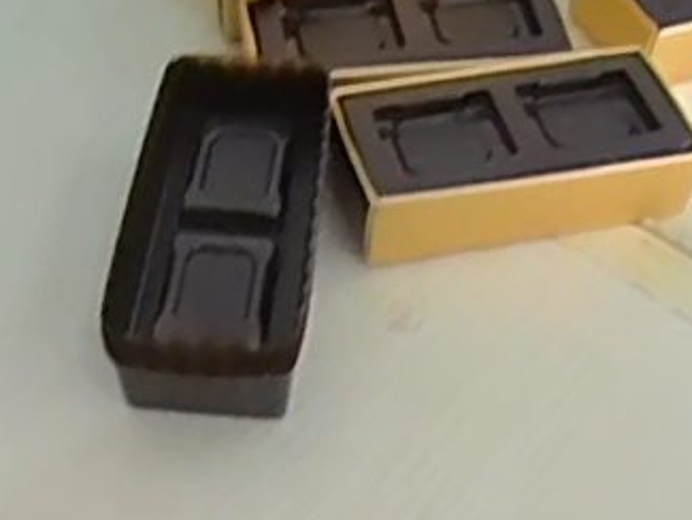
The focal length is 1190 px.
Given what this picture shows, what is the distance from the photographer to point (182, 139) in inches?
15.30

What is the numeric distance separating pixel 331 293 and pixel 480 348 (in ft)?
0.170

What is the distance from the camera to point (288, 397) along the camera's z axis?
1.186 ft

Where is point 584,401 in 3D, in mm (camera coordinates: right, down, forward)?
(73, 43, 366)

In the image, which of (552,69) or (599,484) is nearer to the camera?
(599,484)

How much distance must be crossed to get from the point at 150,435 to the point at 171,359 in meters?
0.035

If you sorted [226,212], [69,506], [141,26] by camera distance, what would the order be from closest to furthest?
[69,506], [226,212], [141,26]

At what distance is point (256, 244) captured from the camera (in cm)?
36.8

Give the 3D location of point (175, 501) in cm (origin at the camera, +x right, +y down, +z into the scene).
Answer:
(-4.8, 6.8, 34.0)

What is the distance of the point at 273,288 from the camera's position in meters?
0.355

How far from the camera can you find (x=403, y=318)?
38.4 centimetres

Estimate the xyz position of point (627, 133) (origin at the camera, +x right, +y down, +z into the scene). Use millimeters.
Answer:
(93, -42, 393)

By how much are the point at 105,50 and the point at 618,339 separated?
22.3 cm

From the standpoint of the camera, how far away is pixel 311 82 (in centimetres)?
39.1

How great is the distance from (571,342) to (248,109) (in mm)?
130

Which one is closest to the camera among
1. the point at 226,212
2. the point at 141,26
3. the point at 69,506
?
the point at 69,506

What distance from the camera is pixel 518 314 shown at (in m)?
0.384

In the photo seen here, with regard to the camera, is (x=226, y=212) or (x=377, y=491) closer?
(x=377, y=491)

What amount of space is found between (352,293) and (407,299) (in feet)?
0.060

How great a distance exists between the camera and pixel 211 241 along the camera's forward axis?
14.45 inches

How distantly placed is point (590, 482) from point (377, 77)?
0.151 meters

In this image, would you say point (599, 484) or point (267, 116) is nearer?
point (599, 484)

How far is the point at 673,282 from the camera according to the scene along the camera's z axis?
393mm
